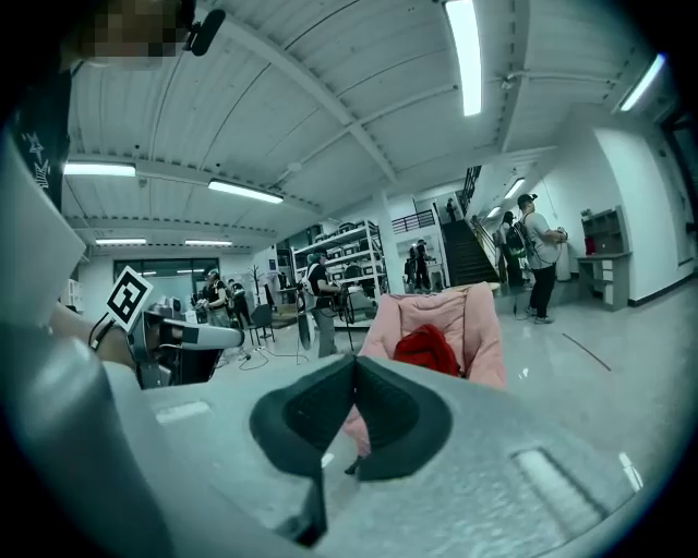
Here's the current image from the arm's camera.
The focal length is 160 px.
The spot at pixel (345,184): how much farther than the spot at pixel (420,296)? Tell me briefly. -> Looks like 2.14 metres.
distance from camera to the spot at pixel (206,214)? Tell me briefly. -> 2.79 metres.
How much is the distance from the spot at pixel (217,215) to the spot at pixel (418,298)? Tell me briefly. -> 4.24 metres
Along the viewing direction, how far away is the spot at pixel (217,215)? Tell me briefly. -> Roughly 2.99 metres from the viewpoint.
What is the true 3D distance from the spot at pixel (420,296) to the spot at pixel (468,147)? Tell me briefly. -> Straight line: 3.04 metres.
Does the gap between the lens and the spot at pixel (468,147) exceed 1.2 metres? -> yes
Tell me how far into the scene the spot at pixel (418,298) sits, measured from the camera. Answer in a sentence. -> I'd estimate 0.94 metres.
